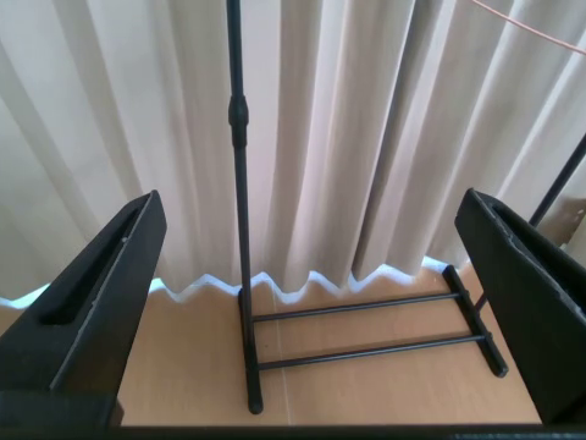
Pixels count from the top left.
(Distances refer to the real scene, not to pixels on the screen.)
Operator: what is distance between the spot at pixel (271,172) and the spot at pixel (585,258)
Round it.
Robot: Looks like 107 cm.
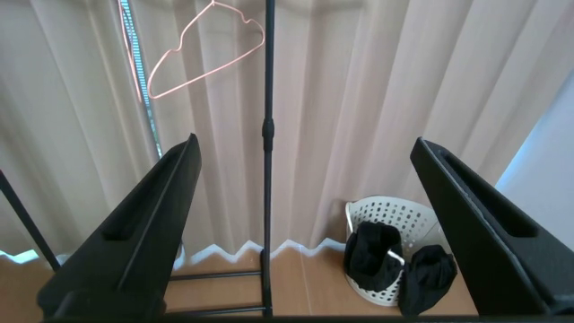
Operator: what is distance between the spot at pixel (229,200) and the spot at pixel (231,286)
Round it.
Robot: Looks like 41 cm.
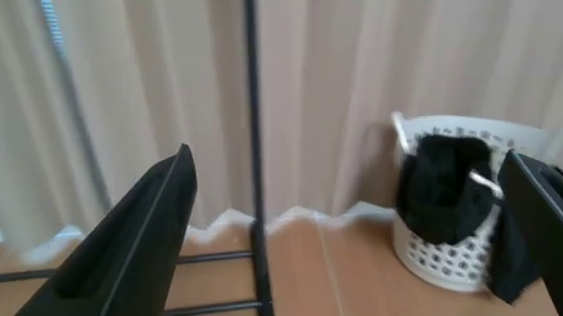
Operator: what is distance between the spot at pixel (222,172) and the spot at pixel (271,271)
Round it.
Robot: Looks like 30 cm.
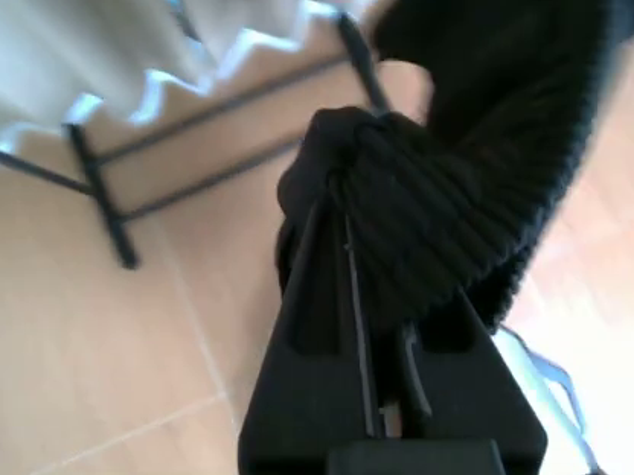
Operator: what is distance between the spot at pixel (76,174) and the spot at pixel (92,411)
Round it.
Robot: Looks like 60 cm.
